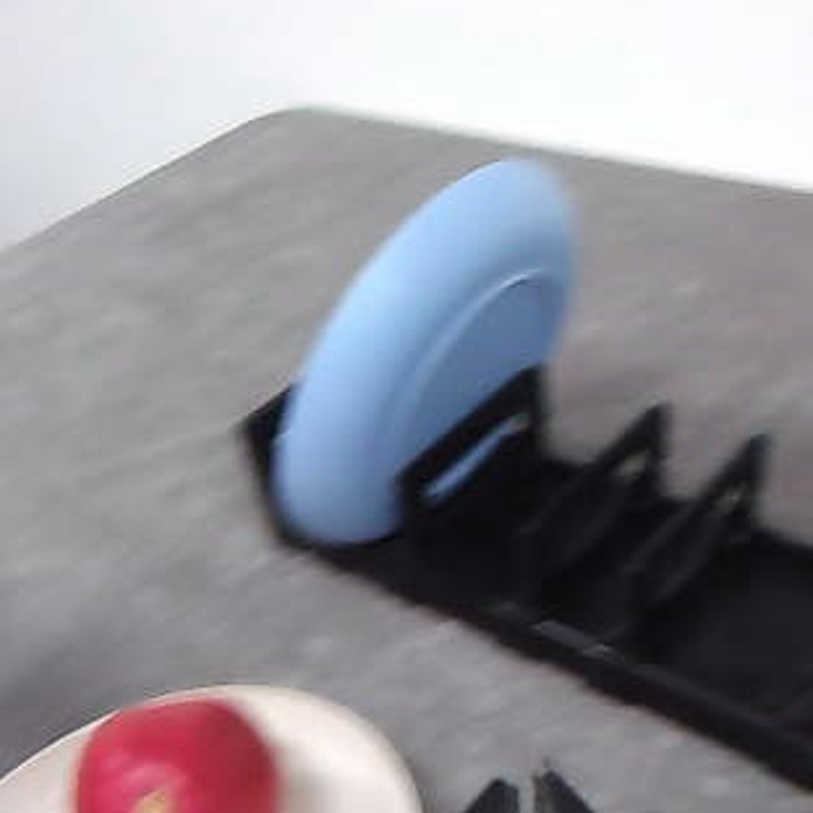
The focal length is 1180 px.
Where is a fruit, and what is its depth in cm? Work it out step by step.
Position in the image: (176, 780)
Endpoints: (77, 798), (278, 798)
Apparent span = 278 - 77 = 201 px
Physical span ≈ 7.1 cm
Depth = focal length × physical span / apparent span = 1180 × 7.1 / 201 = 41.7 cm
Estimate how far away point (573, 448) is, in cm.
66.7
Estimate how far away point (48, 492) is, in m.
0.699
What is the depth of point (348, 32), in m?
1.058
